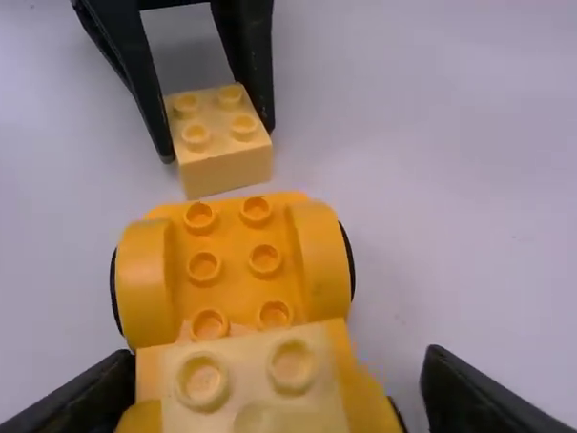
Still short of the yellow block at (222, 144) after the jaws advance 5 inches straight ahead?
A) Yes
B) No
B) No
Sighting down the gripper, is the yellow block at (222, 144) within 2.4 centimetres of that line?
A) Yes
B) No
B) No
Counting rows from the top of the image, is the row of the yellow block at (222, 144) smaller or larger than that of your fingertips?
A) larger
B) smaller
B) smaller
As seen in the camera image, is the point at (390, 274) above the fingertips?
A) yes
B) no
A) yes
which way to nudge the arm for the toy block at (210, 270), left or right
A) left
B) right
A) left
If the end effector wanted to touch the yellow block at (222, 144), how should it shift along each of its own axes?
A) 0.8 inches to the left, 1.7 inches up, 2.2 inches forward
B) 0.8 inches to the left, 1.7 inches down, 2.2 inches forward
A) 0.8 inches to the left, 1.7 inches up, 2.2 inches forward
